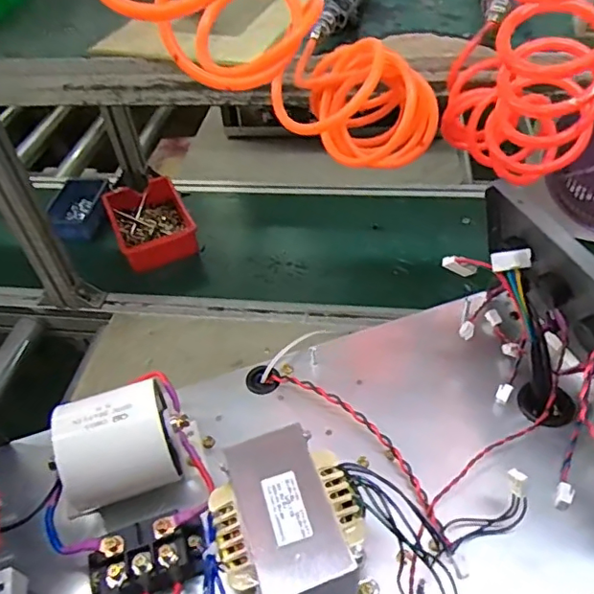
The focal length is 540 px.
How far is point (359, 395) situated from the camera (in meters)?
0.508

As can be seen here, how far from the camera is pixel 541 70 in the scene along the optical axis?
319mm

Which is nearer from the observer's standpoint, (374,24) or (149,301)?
(374,24)

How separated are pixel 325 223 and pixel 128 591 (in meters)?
0.768

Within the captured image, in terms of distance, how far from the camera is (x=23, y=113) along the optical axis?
1153 millimetres

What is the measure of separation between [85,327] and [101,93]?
42.4 cm

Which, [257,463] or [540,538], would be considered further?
[540,538]

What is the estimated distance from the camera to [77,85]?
670mm

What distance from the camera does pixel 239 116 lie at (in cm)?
122.2

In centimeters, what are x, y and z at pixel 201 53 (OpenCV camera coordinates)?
(-6.7, -17.2, 38.5)

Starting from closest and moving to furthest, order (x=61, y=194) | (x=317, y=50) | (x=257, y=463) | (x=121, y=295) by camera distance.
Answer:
(x=257, y=463), (x=317, y=50), (x=121, y=295), (x=61, y=194)

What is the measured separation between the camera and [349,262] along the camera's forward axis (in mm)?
925

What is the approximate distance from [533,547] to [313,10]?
415 millimetres

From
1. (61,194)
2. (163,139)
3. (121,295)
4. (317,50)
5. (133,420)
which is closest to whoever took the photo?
(133,420)

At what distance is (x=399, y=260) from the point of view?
2.997 feet

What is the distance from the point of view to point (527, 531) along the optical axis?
15.77 inches

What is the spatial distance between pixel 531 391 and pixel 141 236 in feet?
2.433

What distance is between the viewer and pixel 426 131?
1.516ft

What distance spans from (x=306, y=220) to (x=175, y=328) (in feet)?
1.155

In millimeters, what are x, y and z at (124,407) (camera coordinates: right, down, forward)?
(-121, 77, 381)

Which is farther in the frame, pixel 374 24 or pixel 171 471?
pixel 374 24

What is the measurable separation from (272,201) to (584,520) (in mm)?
813

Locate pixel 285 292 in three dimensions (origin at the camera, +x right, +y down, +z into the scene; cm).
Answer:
(-1.9, -0.7, 93.1)
